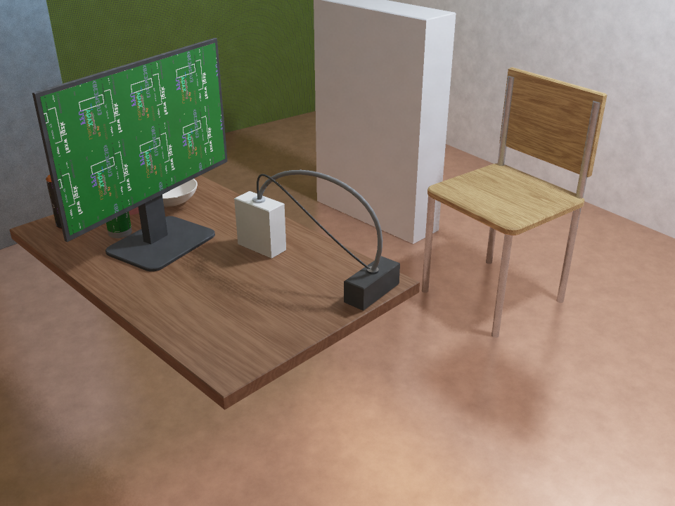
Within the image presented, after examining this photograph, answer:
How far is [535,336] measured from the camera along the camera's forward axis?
264.7 centimetres

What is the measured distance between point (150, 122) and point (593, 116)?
158.4 cm

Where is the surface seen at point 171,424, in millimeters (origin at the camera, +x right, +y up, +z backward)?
(-525, -540, -2250)

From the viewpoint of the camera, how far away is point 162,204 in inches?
65.79

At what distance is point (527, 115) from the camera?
269.8 cm

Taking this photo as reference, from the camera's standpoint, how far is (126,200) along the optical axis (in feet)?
5.12

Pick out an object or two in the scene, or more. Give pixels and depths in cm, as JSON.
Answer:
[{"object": "monitor", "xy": [135, 148], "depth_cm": 153.9}]

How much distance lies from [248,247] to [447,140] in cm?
286.2

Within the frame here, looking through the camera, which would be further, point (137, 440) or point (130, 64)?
point (137, 440)

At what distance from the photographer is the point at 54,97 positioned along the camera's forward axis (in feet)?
4.38

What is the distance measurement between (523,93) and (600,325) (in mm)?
925

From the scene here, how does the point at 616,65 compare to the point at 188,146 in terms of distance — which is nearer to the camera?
the point at 188,146

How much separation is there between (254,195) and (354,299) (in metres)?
0.37

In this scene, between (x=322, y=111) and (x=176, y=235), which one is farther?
(x=322, y=111)

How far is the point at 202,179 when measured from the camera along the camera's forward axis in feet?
6.64

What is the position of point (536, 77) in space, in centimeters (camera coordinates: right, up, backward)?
(72.8, 64.3, -261.3)

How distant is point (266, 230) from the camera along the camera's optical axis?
160.5 centimetres

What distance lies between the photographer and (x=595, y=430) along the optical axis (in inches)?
87.52
